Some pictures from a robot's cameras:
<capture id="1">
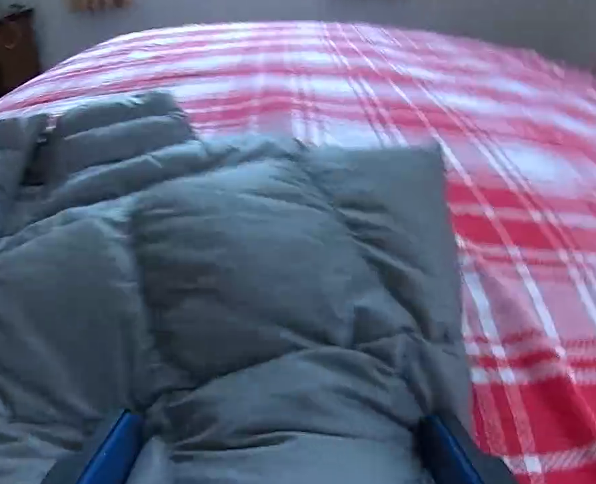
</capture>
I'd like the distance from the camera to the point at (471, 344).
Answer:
About 160 mm.
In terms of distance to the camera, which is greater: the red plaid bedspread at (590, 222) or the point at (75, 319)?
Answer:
The red plaid bedspread at (590, 222).
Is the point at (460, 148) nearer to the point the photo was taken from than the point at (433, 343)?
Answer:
Nope.
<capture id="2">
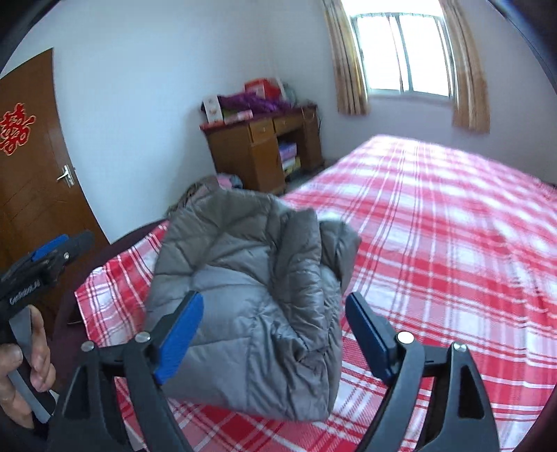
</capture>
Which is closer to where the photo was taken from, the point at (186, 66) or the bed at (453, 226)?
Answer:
The bed at (453, 226).
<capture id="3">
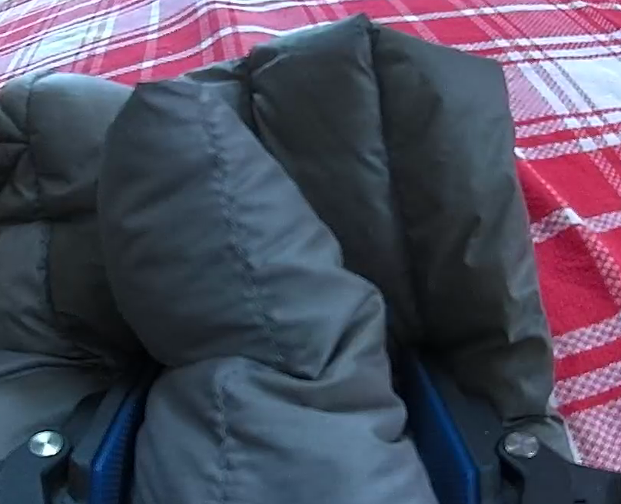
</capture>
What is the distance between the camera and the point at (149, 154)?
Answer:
About 87 mm.
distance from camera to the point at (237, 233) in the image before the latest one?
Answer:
About 301 mm.
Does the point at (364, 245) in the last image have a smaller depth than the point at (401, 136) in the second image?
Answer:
Yep.
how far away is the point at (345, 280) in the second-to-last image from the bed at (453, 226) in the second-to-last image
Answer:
About 336 mm.
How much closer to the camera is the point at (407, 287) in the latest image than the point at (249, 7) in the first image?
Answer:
1626 mm.
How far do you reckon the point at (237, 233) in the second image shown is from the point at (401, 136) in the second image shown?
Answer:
About 2114 mm.
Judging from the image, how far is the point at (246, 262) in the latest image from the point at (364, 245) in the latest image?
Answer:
About 30 mm.
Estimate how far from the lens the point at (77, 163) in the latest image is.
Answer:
About 108 mm.
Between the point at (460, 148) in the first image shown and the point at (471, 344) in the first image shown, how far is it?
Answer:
About 220 mm.
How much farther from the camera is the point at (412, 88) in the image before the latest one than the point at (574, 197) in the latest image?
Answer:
1155 mm.
